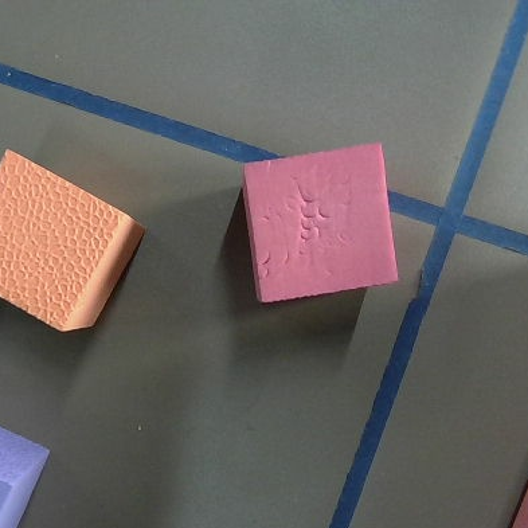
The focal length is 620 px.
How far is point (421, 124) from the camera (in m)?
0.32
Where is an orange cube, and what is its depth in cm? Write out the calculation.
Location: (42, 255)
Edge pixels: (13, 304), (78, 187)
Apparent span = √((78 − 13)² + (304 − 187)²) = 134 px
Physical span ≈ 5.9 cm
Depth = focal length × physical span / apparent span = 620 × 5.9 / 134 = 27.3 cm
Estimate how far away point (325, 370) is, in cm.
32.9
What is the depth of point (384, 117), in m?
0.32
